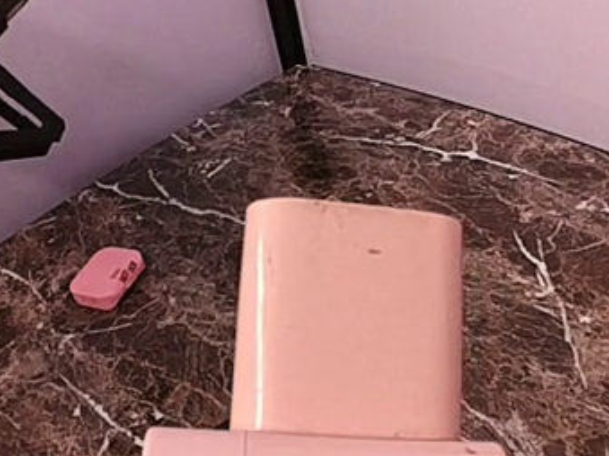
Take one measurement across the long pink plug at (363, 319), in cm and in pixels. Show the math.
True size ≈ 4.0 cm
Opposite edges: (238, 313), (460, 324)
Size in pixels = √((460 − 238)² + (324 − 313)²) = 222 px
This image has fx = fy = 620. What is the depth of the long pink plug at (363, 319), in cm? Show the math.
Distance = focal length × true size / size in pixels = 620 × 4.0 / 222 = 11.2 cm
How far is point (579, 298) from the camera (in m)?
0.442
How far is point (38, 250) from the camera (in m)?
0.622
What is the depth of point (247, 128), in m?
0.734
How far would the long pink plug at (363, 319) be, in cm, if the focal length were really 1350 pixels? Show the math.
Distance = focal length × true size / size in pixels = 1350 × 4.0 / 222 = 24.3 cm
